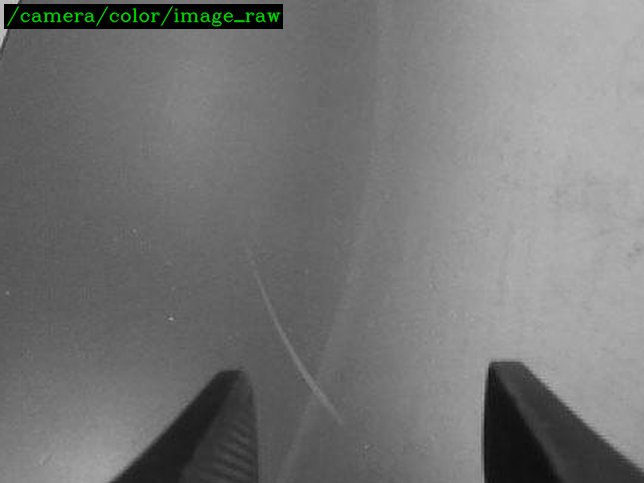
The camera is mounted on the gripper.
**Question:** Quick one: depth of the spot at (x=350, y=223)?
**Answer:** 34.7 centimetres

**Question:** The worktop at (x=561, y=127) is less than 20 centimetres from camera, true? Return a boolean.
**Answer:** False

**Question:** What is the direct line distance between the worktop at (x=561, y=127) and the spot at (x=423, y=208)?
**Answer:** 7.9 centimetres

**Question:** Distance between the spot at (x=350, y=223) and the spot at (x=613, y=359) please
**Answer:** 13.1 centimetres

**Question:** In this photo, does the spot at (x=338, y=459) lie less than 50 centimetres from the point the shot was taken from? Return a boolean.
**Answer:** True

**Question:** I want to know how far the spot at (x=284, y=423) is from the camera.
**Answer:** 32.0 centimetres

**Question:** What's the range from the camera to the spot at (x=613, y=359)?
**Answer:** 31.4 centimetres

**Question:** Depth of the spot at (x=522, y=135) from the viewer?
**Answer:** 35.2 centimetres

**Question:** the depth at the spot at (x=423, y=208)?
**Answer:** 34.5 centimetres

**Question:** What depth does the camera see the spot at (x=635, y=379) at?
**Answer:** 31.0 centimetres

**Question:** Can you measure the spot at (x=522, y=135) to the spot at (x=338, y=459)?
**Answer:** 17.3 centimetres

